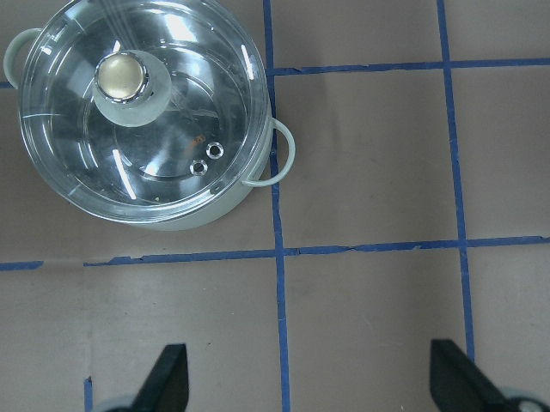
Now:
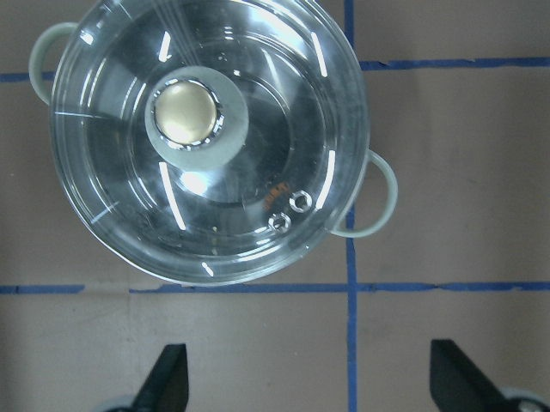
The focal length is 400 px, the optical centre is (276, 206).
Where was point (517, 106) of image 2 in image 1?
[404, 99]
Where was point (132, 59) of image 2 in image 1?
[87, 56]
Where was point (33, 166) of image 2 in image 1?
[2, 157]
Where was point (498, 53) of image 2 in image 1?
[386, 60]
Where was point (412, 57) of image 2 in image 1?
[319, 64]
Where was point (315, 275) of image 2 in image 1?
[248, 243]
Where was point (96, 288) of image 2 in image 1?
[54, 263]
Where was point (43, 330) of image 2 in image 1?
[3, 304]
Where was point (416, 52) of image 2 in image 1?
[322, 60]
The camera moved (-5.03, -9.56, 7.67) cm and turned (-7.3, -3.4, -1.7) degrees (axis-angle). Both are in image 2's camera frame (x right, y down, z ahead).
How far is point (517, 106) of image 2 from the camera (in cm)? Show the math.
In image 1: (404, 99)
Lens distortion: small
Without the rotation = (404, 99) rotated by (7.3, 3.4, 1.7) degrees = (441, 44)
Parallax in x = 441 - 517 = -76 px
Pixels from centre = 441 - 276 = 165 px
Depth = (focal length * move right - pixels from centre * move ahead) / parallax = (400 * (-5.03) - 165 * 7.67) / (-76) = (-2012 - 1265.55) / (-76) = -3277.55 / (-76) = 43.1 cm
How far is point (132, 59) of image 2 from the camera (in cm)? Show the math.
In image 1: (87, 56)
Lens distortion: small
Without the rotation = (87, 56) rotated by (7.3, 3.4, 1.7) degrees = (111, -6)
Parallax in y = -6 - 59 = -65 px
Pixels from centre = -6 - 206 = -212 px
Depth = (focal length * move down - pixels from centre * move ahead) / parallax = (400 * (-9.56) - (-212) * 7.67) / (-65) = (-3824 - (-1626.04)) / (-65) = -2197.96 / (-65) = 33.8 cm
